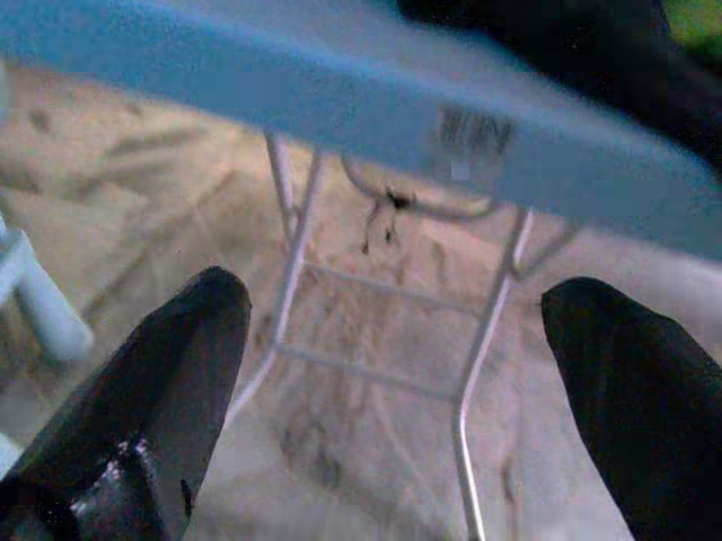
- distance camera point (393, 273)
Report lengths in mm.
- I'd say 1035 mm.
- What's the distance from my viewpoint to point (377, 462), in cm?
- Its depth is about 74.6 cm.
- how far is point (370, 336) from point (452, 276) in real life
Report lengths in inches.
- About 11.1 in, straight-line.
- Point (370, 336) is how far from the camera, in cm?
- Around 88.8 cm.
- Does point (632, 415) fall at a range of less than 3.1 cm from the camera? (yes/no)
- No.
